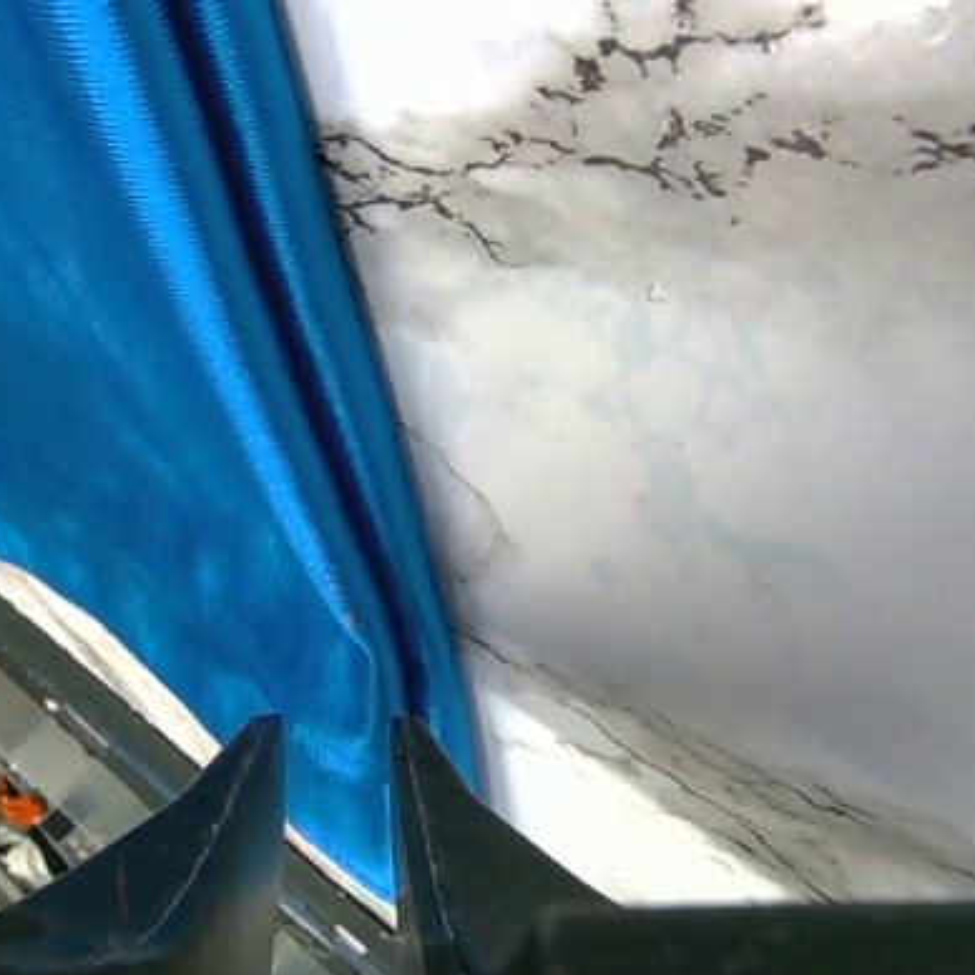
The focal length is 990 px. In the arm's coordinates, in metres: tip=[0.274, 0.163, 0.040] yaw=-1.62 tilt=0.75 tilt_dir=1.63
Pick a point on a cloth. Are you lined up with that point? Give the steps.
Cloth: pixel (36, 219)
Going straight down, the gripper lands at: (421, 658)
Offset right in the image ≈ -0.084 m
Offset up in the image ≈ 0.042 m
Image right, in the arm's axes = (cos(yaw), sin(yaw)) = (cos(-1.62), sin(-1.62)) = (-0.049, -0.999)
Image up, in the arm's axes = (-sin(yaw), cos(yaw)) = (0.999, -0.049)
Move = offset right · image right + offset up · image up = -0.084 · (-0.049, -0.999) + 0.042 · (0.999, -0.049) = (0.046, 0.082) m
Goal = tip + move = (0.274, 0.163) + (0.046, 0.082) = (0.320, 0.245) m
Length of the move = √(0.046² + 0.082²) = 0.094 m
Lined up (within 0.02 m)? 0.094 ≥ 0.02, so no
